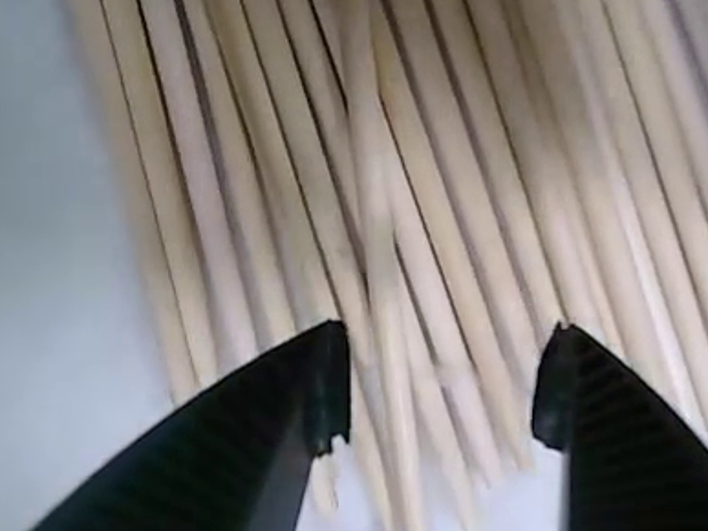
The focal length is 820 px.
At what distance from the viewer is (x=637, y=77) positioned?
0.148m

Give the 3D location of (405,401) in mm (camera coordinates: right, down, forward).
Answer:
(10, 27, 167)

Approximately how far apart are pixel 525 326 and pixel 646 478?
68mm

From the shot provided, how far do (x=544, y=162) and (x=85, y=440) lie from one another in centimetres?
10.5

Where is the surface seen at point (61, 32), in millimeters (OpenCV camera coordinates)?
(-51, -41, 145)

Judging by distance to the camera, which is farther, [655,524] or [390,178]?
[390,178]

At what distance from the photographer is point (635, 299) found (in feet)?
0.521

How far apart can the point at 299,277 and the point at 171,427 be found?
0.185 feet

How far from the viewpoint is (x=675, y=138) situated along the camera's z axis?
5.93 inches

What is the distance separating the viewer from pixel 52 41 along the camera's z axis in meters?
0.145

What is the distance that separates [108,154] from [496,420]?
0.091 meters

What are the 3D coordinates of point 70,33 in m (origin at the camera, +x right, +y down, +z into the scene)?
(-0.050, -0.041, 0.145)

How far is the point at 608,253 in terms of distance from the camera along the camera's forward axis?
0.156 m

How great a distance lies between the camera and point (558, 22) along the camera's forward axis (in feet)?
0.472

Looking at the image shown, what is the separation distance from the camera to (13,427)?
167 mm

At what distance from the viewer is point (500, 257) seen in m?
0.158

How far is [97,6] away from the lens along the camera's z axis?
0.143 metres

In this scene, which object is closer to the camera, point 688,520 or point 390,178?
point 688,520

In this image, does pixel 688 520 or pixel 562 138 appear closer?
pixel 688 520

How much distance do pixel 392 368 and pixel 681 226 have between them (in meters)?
0.062

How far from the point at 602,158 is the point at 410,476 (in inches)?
2.96
